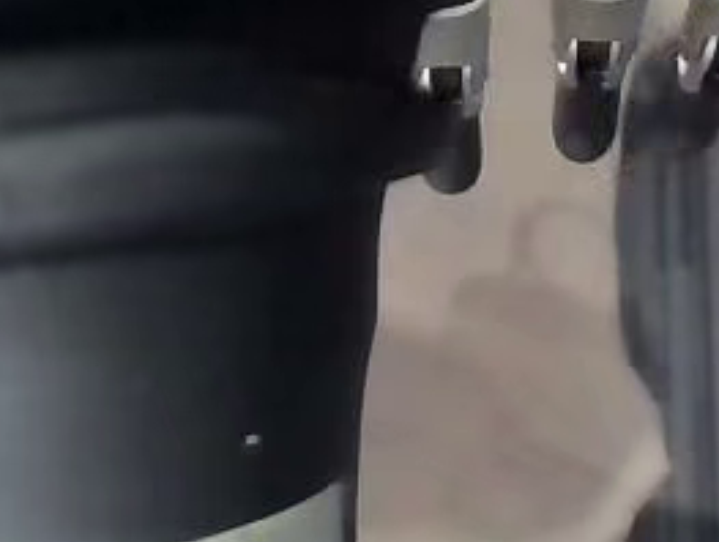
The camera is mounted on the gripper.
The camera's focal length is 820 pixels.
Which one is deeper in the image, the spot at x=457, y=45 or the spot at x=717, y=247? the spot at x=717, y=247
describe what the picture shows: A blurry close-up with a big dark rounded object on the left, dark rounded tips with shiny metal bits at the top, and a dark grey shape on the right, against a beige background.
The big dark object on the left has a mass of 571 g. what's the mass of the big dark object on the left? 571 g
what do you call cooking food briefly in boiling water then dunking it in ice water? blanching
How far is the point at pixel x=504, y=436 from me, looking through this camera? about 13.8 in
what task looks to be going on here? unclear, the view is too close and blurry
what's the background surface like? plain beige or tan surface
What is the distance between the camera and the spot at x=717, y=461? about 25.0 in
